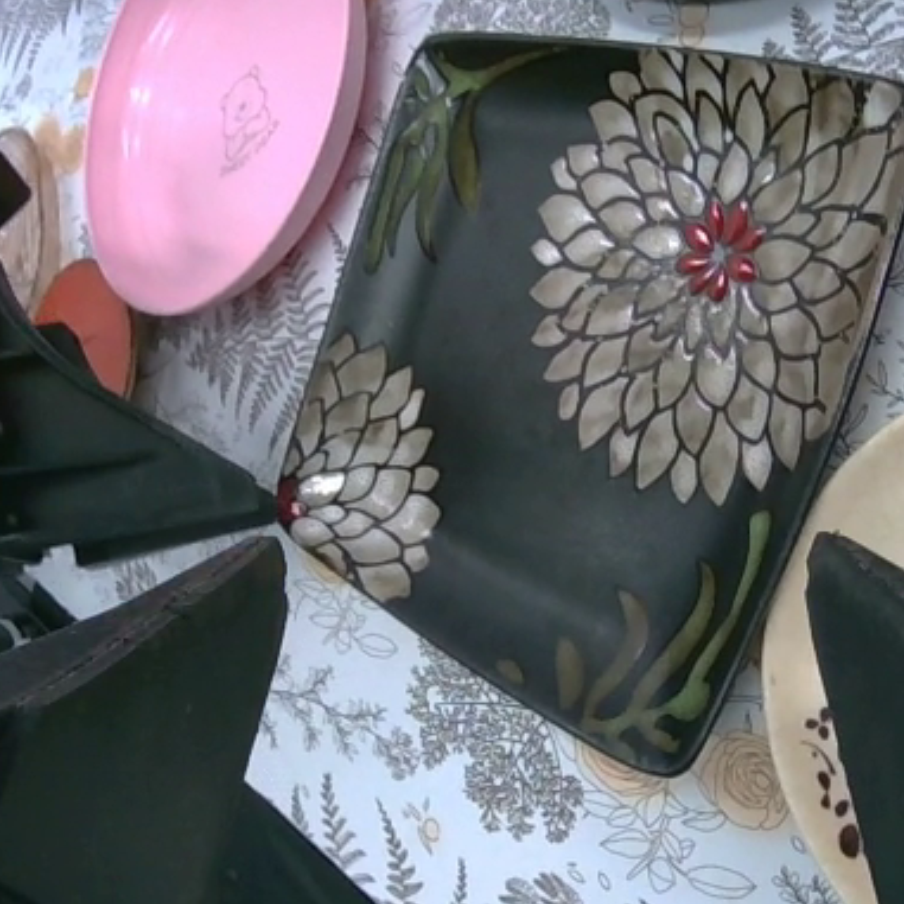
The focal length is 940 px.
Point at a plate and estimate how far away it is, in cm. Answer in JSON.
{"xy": [613, 281], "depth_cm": 29.0}
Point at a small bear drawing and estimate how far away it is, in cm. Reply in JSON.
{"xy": [250, 122], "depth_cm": 42.5}
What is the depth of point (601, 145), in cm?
29.4
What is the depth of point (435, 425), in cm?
32.6
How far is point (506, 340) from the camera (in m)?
0.313
